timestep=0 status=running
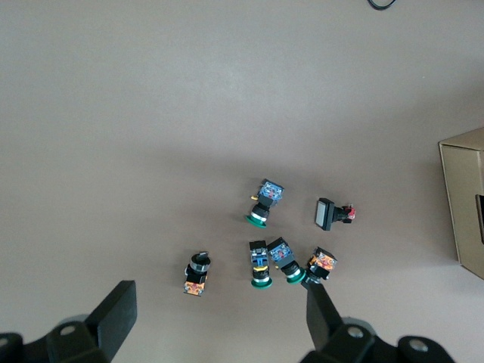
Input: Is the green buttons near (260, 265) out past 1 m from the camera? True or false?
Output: false
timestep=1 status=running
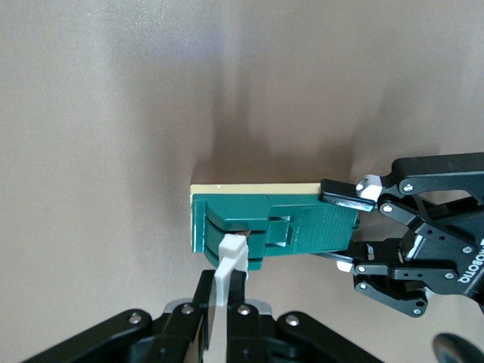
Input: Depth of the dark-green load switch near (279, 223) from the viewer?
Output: approximately 0.201 m
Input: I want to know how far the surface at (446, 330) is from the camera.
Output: approximately 0.331 m
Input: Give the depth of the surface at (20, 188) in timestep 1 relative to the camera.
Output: approximately 0.192 m
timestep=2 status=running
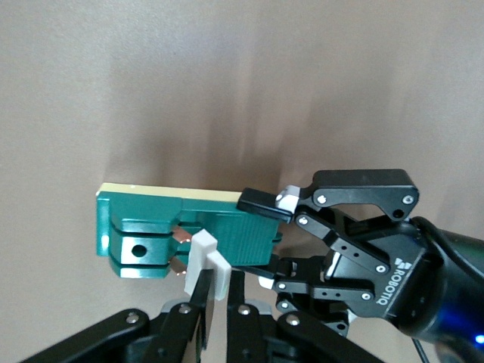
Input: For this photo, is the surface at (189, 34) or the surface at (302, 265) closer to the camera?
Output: the surface at (189, 34)
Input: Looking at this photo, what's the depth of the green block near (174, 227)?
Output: approximately 0.176 m
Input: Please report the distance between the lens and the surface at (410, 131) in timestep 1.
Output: approximately 0.225 m
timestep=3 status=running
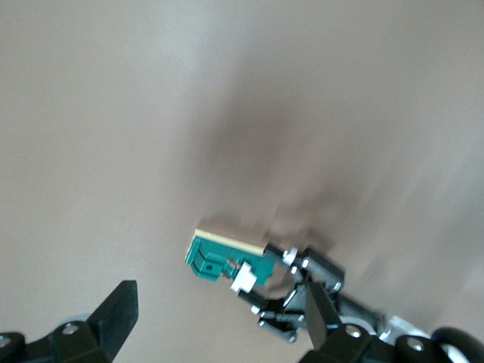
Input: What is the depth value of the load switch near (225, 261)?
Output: approximately 0.386 m
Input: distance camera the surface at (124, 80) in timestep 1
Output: approximately 0.178 m
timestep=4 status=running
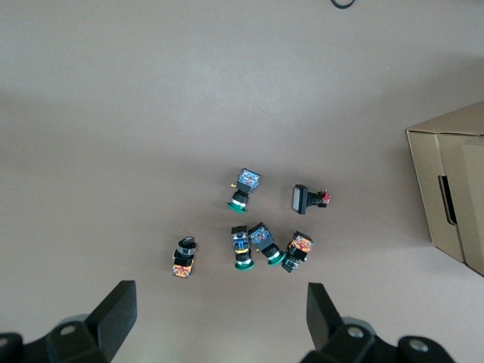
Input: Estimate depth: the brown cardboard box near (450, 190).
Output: approximately 0.461 m
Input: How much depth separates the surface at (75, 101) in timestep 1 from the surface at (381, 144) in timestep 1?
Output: approximately 0.048 m
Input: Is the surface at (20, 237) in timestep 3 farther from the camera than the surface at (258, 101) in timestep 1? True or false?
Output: true
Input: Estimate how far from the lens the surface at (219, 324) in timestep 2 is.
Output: approximately 0.257 m
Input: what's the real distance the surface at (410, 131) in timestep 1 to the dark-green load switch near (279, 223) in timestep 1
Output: approximately 0.127 m
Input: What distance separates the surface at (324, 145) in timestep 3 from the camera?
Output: approximately 0.378 m
